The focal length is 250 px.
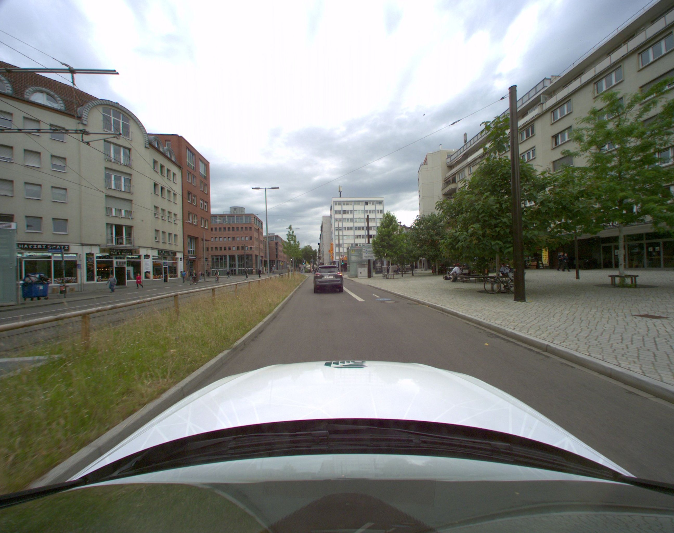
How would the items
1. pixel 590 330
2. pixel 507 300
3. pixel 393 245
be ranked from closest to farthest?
pixel 590 330 → pixel 507 300 → pixel 393 245

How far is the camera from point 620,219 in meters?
10.8

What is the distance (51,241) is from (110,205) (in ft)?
19.6

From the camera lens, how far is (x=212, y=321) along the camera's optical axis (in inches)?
218

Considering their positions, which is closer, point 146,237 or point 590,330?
point 590,330

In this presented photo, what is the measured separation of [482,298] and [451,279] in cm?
1159

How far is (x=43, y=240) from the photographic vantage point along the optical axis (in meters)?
23.3

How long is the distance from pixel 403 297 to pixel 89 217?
105 feet

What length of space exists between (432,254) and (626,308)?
74.0ft

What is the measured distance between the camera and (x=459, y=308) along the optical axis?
26.7ft

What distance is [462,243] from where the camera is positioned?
1095cm

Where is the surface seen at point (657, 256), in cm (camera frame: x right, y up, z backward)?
(2735, 74, -2184)

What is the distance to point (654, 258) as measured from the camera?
21.6 metres

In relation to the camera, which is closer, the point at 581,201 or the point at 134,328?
the point at 134,328

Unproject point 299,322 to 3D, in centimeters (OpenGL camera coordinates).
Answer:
(-121, -162, -718)

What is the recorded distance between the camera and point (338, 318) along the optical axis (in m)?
7.62

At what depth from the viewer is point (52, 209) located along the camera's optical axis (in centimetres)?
2371

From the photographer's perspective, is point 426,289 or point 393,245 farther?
point 393,245

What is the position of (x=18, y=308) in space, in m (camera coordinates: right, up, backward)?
(-17.03, -2.24, -13.27)

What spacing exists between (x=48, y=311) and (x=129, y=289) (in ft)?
60.8

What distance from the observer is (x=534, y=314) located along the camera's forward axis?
686 centimetres

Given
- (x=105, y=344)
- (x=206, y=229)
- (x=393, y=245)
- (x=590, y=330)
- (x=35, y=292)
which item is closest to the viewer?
(x=105, y=344)

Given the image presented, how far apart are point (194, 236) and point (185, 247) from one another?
366cm
